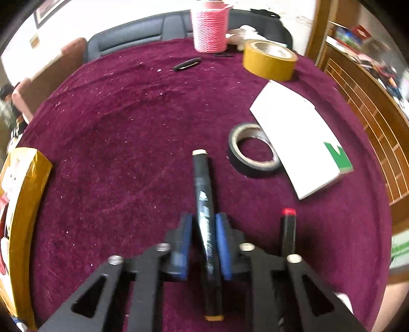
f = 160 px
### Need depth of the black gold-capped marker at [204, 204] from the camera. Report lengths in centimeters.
12.1 centimeters

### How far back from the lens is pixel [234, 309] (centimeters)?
9.4 centimeters

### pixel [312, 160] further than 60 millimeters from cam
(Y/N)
Y

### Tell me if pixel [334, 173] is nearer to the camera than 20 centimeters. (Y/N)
Y

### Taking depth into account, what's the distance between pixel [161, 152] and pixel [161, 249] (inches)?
4.3 inches

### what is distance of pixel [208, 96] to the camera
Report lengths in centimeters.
20.7 centimeters

